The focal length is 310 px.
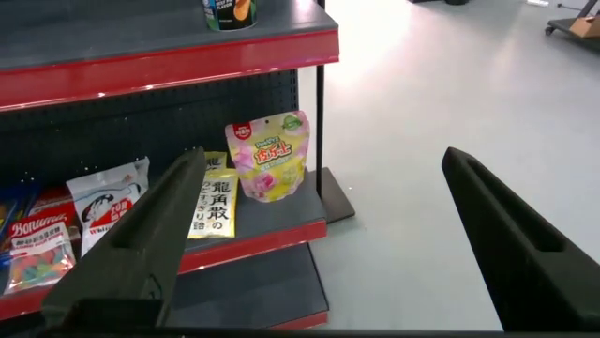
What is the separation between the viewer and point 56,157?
738 mm

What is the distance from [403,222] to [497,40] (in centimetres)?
214.7

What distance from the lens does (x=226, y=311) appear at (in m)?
0.978

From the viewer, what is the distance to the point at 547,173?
161.5cm

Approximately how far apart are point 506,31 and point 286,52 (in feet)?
10.322

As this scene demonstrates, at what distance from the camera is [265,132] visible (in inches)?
24.67

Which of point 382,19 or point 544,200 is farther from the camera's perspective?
point 382,19

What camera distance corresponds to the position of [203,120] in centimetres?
78.6

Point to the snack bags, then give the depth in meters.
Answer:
[269,154], 0.651 meters

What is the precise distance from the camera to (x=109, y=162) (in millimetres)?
789

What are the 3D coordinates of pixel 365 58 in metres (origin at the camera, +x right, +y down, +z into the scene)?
(0.470, -0.829, 2.281)

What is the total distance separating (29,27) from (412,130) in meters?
1.701

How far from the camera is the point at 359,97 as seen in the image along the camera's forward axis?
1.967m

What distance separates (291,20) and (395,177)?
1.255 meters

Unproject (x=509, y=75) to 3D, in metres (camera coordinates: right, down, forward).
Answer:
(1.489, -0.686, 2.214)

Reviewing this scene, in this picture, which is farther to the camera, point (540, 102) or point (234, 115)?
point (540, 102)

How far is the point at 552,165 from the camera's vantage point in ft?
5.427

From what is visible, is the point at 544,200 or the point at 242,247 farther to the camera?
the point at 544,200
